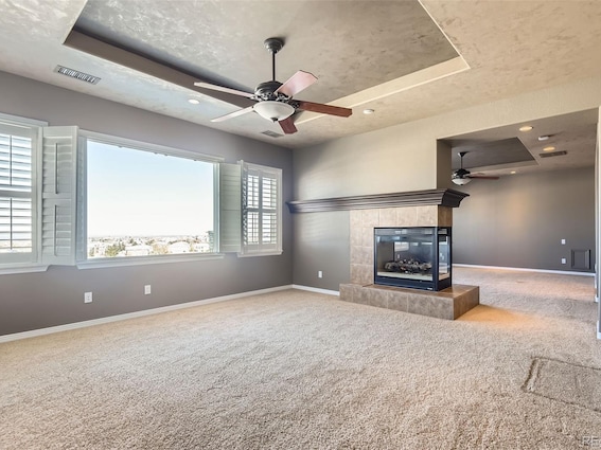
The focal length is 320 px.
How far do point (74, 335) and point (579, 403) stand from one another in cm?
468

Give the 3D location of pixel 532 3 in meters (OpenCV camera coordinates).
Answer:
(1.71, -1.63, 2.32)

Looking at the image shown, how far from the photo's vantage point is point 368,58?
3463 mm

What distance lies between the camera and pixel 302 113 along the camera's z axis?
4904 mm

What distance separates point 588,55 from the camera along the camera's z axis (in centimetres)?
298

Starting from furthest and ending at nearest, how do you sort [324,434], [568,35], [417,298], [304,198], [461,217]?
[461,217] > [304,198] > [417,298] > [568,35] > [324,434]

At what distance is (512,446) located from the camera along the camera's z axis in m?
1.69

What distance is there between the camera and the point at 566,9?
235 cm

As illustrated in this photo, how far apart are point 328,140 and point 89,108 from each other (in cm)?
364

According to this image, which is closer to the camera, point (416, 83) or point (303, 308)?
point (416, 83)

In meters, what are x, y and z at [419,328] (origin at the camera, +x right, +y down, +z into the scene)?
(1.39, 1.21, 3.73)

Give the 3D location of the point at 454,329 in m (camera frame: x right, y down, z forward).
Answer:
(1.78, 1.21, 3.67)

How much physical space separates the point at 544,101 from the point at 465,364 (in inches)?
125

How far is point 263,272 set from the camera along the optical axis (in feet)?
19.9

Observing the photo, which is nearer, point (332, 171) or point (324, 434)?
point (324, 434)

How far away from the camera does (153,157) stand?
491 cm

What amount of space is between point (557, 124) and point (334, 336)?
12.5 feet

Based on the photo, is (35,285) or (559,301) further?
(559,301)

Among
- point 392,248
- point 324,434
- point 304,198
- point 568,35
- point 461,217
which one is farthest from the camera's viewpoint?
point 461,217

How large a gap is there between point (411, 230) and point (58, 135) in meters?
4.72

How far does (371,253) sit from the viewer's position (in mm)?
5324

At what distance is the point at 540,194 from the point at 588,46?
6.95 m

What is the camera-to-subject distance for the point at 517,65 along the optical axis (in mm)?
3159
